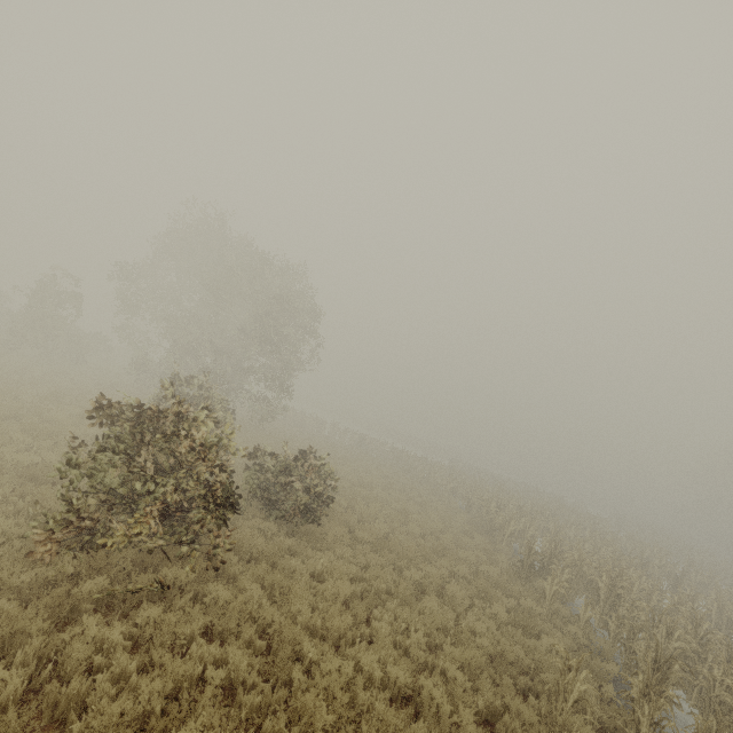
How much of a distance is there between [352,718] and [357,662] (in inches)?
57.5

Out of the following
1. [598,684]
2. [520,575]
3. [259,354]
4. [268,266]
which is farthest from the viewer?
[268,266]

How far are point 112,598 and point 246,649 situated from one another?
2573 millimetres

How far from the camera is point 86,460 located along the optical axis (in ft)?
20.5

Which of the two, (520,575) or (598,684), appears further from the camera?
(520,575)

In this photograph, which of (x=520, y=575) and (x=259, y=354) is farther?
(x=259, y=354)

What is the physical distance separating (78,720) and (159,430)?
160 inches

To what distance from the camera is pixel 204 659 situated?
5.54 meters

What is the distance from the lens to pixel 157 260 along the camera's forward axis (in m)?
28.8

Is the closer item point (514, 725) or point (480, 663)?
point (514, 725)

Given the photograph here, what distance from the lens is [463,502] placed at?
83.7 ft

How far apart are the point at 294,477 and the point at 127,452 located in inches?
218

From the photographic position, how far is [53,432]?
13.0 metres

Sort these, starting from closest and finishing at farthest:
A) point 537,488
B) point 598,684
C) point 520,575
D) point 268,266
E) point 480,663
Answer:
point 480,663
point 598,684
point 520,575
point 268,266
point 537,488

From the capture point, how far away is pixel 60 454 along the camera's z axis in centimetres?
1092

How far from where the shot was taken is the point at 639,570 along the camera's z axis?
1562 centimetres

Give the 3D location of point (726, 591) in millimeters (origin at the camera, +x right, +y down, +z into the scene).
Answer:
(17737, 11082, 18047)

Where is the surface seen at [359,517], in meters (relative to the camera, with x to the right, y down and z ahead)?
(-0.30, 6.05, 14.72)

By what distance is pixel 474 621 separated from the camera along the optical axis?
9.34 m

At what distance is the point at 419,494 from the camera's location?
75.7ft

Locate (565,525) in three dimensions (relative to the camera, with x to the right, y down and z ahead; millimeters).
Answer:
(11386, 9089, 21000)

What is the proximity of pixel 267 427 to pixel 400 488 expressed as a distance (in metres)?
11.3
